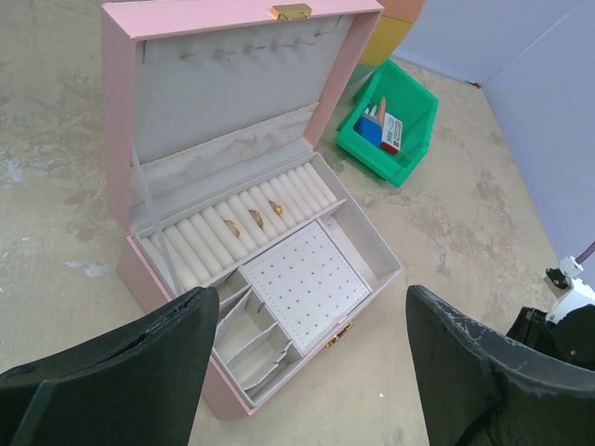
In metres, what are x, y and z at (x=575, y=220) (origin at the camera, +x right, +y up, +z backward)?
(0.561, 0.005, -0.757)

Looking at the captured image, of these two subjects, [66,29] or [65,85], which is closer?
[65,85]

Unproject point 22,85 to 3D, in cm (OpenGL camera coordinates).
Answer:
(-27.4, 13.7, -42.3)

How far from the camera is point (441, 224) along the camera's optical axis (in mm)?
639

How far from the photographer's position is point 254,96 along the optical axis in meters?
0.335

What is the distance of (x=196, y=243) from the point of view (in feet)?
1.173

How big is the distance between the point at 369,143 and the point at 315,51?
240mm

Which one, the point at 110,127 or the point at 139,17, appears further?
the point at 110,127

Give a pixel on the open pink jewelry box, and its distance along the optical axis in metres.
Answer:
(117, 139), 0.261 metres

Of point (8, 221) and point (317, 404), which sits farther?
point (317, 404)

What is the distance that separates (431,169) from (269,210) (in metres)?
0.397

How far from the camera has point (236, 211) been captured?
391mm

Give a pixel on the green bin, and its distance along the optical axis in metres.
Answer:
[415,160], 0.572 metres

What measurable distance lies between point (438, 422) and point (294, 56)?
0.299 m

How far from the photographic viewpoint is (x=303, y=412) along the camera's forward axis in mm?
405

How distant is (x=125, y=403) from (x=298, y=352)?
274 mm

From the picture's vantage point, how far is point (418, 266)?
1.875ft

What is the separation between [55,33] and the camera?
467mm

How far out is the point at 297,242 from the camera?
401 millimetres
